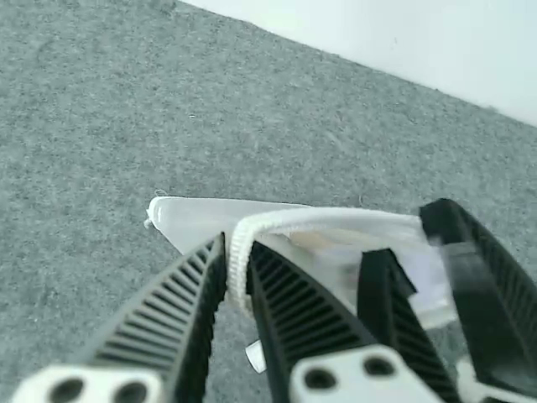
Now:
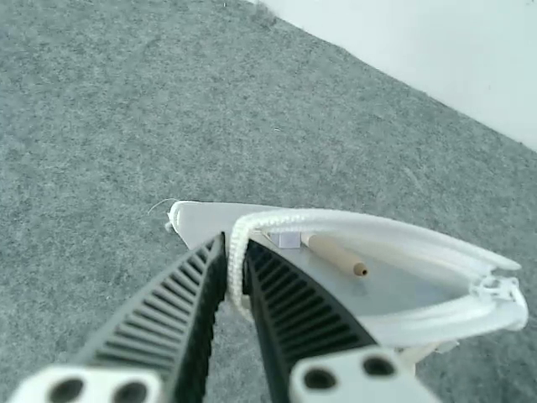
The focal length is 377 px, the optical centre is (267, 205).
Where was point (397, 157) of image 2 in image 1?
[318, 123]
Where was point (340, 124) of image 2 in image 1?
[257, 100]
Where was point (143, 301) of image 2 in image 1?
on the gripper
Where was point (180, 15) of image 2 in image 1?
[72, 13]
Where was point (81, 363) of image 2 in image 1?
on the gripper
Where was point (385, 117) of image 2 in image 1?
[302, 86]
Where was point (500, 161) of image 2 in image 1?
[419, 110]
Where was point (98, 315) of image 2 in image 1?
[30, 339]
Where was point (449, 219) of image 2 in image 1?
[377, 175]
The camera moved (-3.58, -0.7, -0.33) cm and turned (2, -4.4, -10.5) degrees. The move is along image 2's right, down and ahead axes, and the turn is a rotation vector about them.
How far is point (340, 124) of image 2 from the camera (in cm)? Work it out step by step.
Same point in image 1: (257, 100)
Lens distortion: small
Without the rotation = (257, 100) rotated by (-2, 4.4, 10.5) degrees = (304, 116)
Disparity in x = 304 - 340 = -36 px
Pixels from centre = 304 - 267 = 37 px
Depth = (focal length * move right - pixels from centre * move ahead) / disparity = (377 * (-3.58) - 37 * (-0.33)) / (-36) = (-1349.66 - (-12.21)) / (-36) = -1337.45 / (-36) = 37.2 cm
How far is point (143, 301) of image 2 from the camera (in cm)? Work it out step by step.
Same point in image 1: it moves with the camera, so can't triangulate
Depth by eye ~ 10.0 cm
